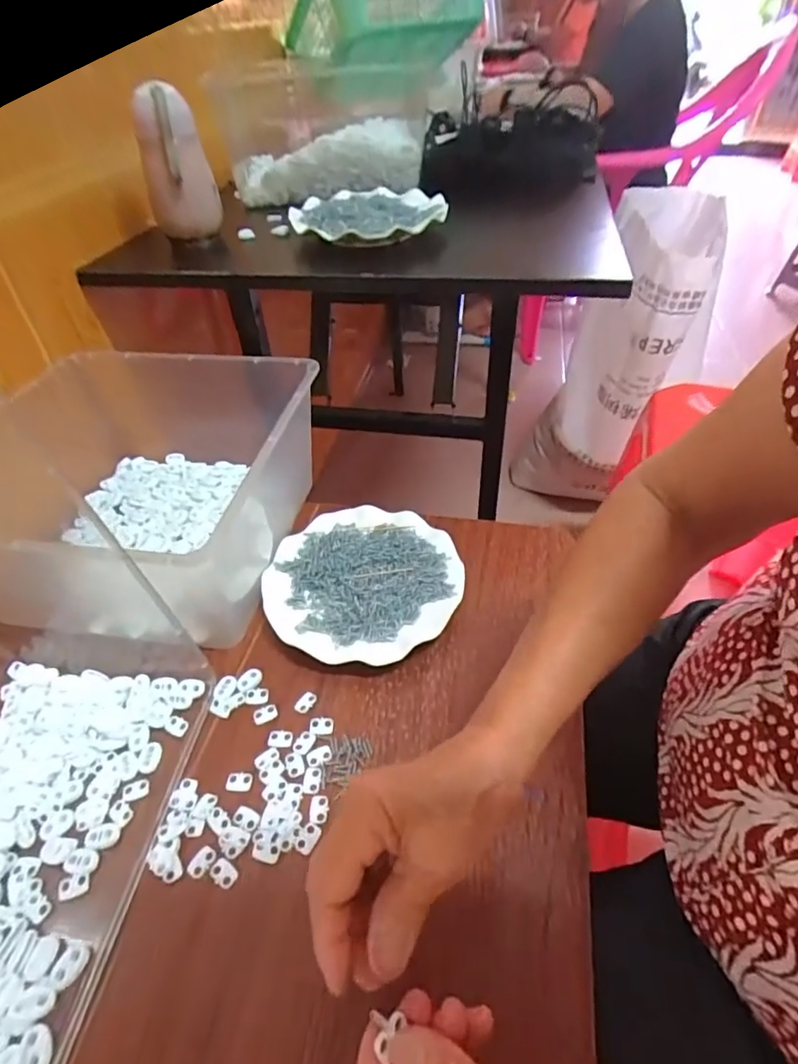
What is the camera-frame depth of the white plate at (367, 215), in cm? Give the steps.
Opposite edges: (288, 220), (448, 211)
True size across the view ≈ 18.8 cm
Size in the image = √((448 - 288)² + (220 - 211)²) = 160 px
Focal length ≈ 540 px
Distance = focal length × true size / size in the image = 540 × 18.8 / 160 = 63.5 cm
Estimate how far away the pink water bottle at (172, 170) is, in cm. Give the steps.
Opposite edges: (154, 80), (195, 240)
True size across the view ≈ 18.7 cm
Size in the image = √((195 - 154)² + (240 - 80)²) = 165 px
Distance = focal length × true size / size in the image = 540 × 18.7 / 165 = 61.2 cm
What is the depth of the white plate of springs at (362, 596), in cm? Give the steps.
Opposite edges: (260, 586), (465, 586)
True size across the view ≈ 19.4 cm
Size in the image = 465 - 260 = 205 px
Distance = focal length × true size / size in the image = 540 × 19.4 / 205 = 51.1 cm
